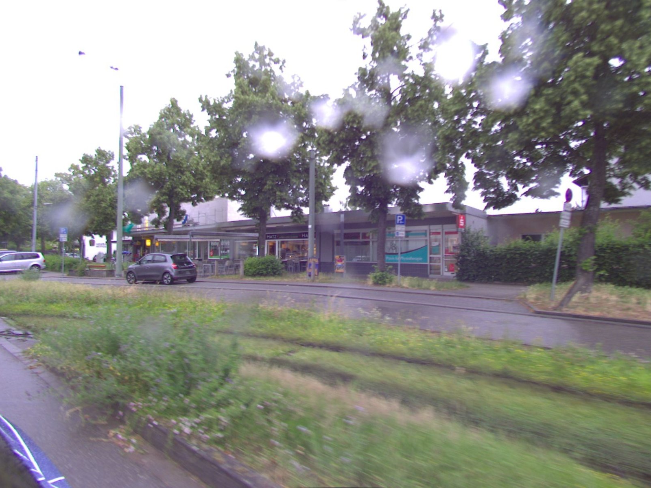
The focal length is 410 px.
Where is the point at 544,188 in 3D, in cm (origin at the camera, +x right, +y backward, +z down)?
(783, -1415, -193)

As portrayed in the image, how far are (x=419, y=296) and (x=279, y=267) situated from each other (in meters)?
11.2

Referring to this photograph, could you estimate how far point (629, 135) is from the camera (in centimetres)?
1178

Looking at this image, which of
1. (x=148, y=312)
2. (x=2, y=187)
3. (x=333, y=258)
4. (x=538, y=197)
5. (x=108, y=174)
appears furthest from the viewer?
(x=2, y=187)

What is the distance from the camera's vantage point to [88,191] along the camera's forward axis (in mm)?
39619

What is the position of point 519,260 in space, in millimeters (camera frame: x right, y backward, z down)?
(8768, -17884, 716)

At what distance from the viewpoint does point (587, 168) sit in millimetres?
15295

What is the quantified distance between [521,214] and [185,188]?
882 inches

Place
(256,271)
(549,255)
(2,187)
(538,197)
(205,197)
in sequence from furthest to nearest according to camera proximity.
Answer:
(2,187), (205,197), (256,271), (549,255), (538,197)

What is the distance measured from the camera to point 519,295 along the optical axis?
13812 millimetres

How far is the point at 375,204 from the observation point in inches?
659

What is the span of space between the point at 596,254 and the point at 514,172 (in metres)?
4.35

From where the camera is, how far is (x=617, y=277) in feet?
50.3

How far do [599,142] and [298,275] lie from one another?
1803cm

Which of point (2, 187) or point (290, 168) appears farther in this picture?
point (2, 187)

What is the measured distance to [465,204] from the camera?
58.0 feet

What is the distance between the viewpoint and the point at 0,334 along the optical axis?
25.8ft

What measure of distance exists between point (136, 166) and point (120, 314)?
2178cm

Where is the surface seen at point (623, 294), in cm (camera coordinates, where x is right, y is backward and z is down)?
(906, -1192, 149)

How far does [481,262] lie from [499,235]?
18.5 feet

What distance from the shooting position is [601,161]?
12201 millimetres

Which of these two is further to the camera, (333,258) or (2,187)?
(2,187)

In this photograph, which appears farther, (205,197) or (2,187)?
(2,187)
